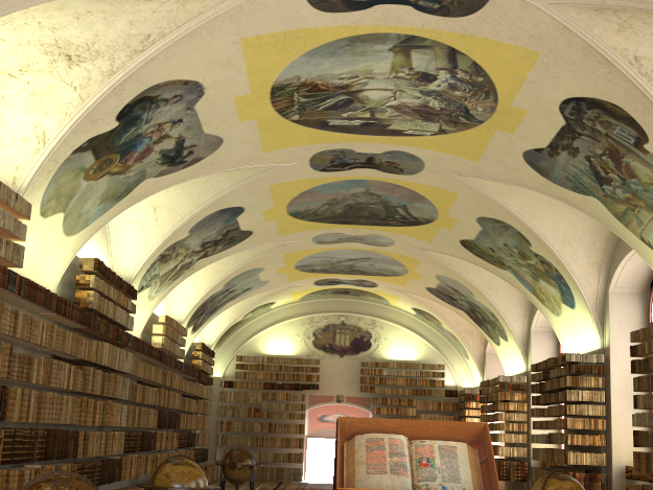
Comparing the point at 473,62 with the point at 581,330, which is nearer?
the point at 473,62

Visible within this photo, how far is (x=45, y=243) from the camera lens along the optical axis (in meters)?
15.1

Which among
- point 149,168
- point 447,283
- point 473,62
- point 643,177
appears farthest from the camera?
point 447,283

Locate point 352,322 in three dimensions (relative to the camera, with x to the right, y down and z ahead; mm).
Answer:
(1091, 3212, 38539)

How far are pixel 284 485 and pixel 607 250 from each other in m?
17.1

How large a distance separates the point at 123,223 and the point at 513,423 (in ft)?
45.7

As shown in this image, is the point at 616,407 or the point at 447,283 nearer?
the point at 616,407

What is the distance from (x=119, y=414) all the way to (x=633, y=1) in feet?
43.9

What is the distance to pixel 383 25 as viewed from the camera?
1302 cm

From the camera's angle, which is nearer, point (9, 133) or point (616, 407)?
point (9, 133)

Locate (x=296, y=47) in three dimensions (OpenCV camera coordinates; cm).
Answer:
(-44, -290, 1360)

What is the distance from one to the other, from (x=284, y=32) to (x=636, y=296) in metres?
11.6

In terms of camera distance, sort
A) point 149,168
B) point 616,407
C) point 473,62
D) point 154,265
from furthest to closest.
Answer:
point 154,265 > point 616,407 > point 149,168 > point 473,62

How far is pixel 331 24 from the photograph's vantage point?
12956mm

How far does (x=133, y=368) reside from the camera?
67.8 ft

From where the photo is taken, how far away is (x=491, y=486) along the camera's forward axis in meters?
7.08

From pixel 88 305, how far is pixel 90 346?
733 millimetres

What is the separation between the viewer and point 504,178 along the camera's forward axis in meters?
18.5

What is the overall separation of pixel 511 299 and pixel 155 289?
11.1m

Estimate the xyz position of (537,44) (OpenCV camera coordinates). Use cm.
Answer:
(292, -278, 1275)

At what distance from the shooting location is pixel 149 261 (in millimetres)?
21166

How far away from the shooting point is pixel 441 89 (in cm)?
1512

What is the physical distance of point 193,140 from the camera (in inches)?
639
